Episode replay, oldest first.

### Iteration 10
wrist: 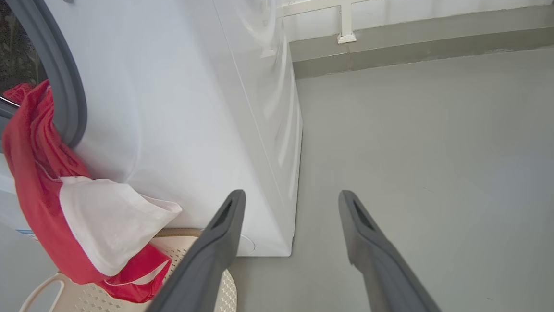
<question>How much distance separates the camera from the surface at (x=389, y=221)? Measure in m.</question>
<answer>Around 0.441 meters.</answer>
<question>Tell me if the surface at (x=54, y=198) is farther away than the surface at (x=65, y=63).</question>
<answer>Yes.</answer>
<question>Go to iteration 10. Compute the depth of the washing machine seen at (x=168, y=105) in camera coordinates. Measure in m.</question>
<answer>Around 0.216 meters.</answer>
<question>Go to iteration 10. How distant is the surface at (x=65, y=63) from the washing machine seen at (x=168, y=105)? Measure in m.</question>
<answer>Around 0.102 meters.</answer>

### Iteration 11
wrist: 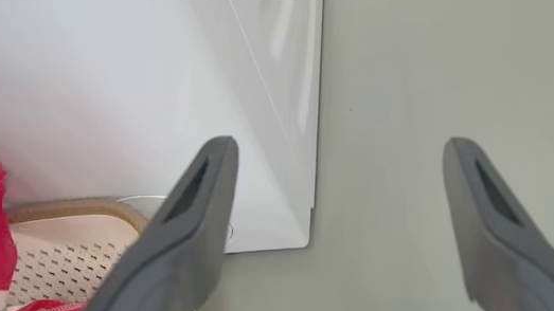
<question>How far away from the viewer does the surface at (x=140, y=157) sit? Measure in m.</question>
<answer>Around 0.353 meters.</answer>
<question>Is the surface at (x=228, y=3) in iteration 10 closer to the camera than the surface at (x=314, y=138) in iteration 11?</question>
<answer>Yes.</answer>

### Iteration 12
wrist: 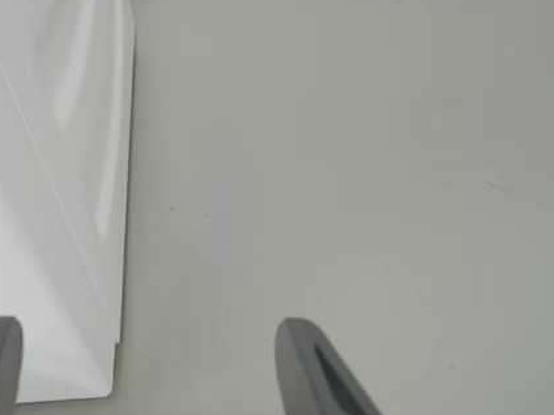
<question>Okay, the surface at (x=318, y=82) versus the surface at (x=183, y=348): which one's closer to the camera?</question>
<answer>The surface at (x=183, y=348).</answer>
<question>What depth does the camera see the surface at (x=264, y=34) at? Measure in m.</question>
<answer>Around 0.668 meters.</answer>
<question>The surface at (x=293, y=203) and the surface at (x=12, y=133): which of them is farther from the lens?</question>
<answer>The surface at (x=293, y=203).</answer>
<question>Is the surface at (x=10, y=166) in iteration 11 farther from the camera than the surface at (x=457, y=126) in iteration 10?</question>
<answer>No.</answer>

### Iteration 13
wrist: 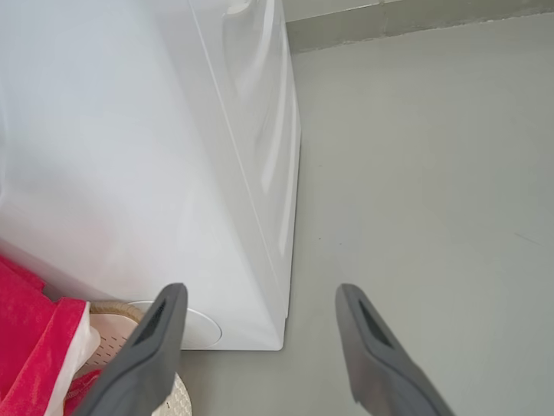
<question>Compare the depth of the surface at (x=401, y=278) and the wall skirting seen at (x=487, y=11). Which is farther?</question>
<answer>The wall skirting seen at (x=487, y=11).</answer>
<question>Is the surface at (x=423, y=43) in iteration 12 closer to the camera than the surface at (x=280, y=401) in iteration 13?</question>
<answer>No.</answer>
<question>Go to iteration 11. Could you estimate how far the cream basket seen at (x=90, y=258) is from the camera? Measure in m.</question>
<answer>Around 0.433 meters.</answer>
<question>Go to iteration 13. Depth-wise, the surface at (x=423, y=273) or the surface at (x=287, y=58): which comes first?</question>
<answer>The surface at (x=423, y=273).</answer>
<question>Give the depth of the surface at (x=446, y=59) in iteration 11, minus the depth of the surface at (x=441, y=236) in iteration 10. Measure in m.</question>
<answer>0.194 meters.</answer>
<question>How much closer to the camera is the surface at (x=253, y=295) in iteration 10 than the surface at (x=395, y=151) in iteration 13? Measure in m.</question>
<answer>0.217 meters.</answer>
